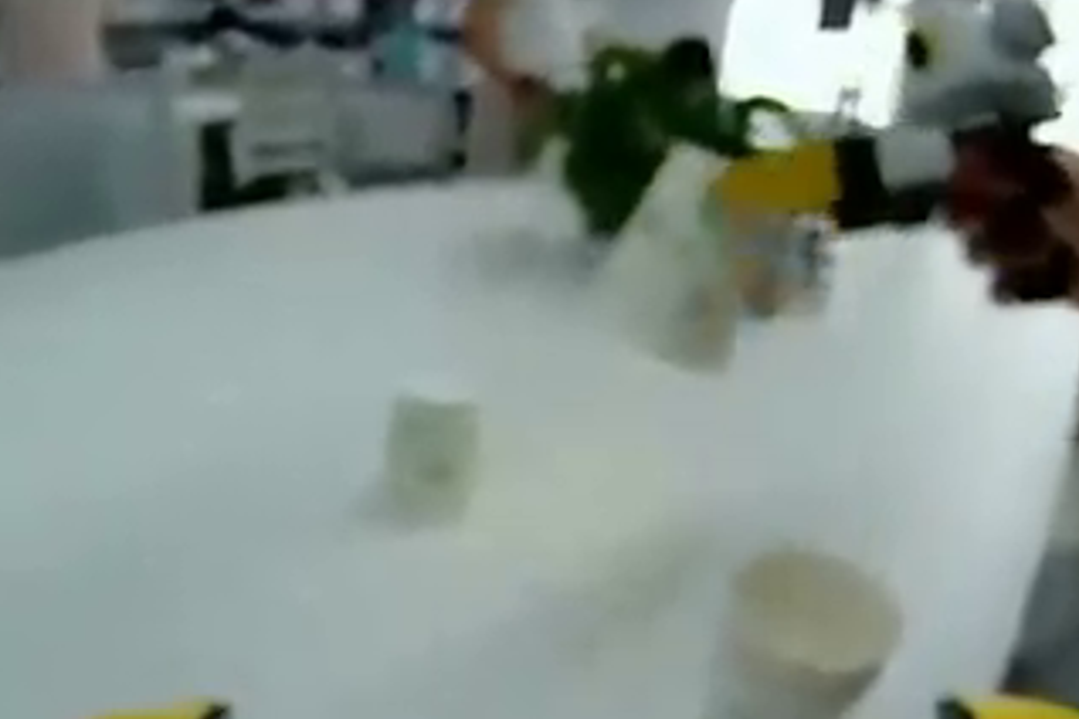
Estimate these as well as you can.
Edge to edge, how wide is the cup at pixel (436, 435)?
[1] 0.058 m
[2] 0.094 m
[1] 0.058 m
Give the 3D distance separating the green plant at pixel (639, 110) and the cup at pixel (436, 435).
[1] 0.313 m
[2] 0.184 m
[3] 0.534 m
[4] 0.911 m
[3] 0.534 m
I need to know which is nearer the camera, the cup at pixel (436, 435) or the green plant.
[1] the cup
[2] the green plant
[1] the cup
